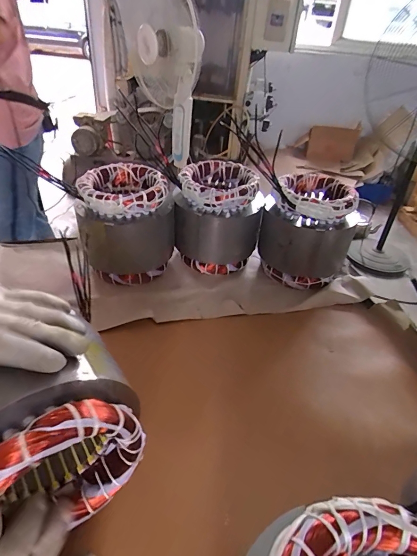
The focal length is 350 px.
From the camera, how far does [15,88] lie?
1.113 m

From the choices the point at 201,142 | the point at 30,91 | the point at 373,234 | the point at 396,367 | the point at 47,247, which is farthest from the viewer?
the point at 373,234

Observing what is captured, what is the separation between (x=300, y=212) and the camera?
0.528 metres

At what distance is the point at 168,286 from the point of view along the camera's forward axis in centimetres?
60.1

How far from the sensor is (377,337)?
1.701ft

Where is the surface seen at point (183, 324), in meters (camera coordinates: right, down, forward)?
(-0.036, 0.069, 0.515)

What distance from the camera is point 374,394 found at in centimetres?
44.1

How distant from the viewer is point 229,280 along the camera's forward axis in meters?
0.619

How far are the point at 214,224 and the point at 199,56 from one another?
1.031 meters

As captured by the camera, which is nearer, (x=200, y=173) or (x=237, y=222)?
(x=237, y=222)

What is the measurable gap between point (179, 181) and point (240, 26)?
2110 millimetres

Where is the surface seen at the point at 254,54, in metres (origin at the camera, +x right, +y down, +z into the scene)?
(0.314, -1.543, 2.411)

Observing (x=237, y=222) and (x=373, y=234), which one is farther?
(x=373, y=234)

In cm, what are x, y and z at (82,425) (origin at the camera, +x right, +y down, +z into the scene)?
(-8.4, 9.9, 23.5)

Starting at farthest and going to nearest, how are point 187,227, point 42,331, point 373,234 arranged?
point 373,234, point 187,227, point 42,331

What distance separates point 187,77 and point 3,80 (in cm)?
67.1

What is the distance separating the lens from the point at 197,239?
1.906 ft

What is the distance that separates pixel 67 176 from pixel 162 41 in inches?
50.80

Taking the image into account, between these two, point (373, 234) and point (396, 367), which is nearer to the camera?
point (396, 367)

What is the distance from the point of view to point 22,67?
1.109m

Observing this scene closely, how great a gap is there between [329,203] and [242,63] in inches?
82.67

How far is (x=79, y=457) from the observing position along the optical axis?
0.317m

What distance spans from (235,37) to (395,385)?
2.412 metres
